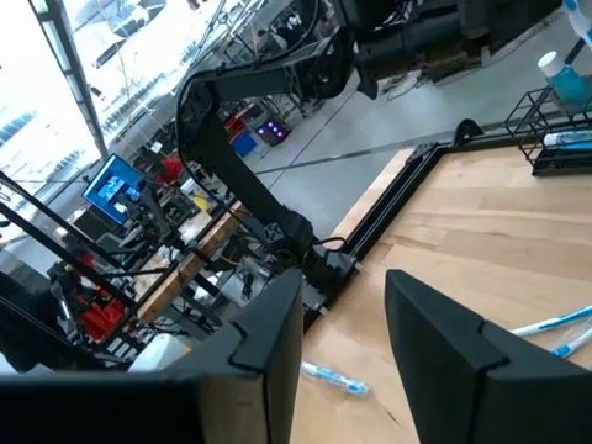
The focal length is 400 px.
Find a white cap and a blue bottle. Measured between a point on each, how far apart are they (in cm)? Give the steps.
White cap: at (550, 62), depth: about 48.6 cm
Blue bottle: at (569, 85), depth: about 49.5 cm
Difference across the image: about 3.9 cm
Depth difference = 49.5 - 48.6 = 0.9 cm
Distance = sqrt(difference across the image^2 + depth difference^2) = sqrt(3.9^2 + 0.9^2) = 4.0 cm
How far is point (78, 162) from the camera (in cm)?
477.4
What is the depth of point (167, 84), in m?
4.996
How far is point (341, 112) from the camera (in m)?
5.437
